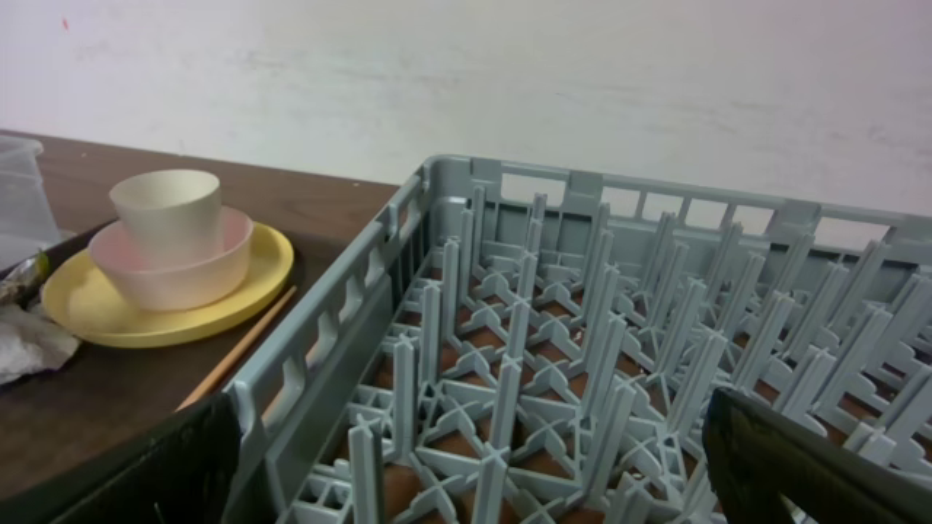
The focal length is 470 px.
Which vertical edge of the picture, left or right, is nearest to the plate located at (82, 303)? left
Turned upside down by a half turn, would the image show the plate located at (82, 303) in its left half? no
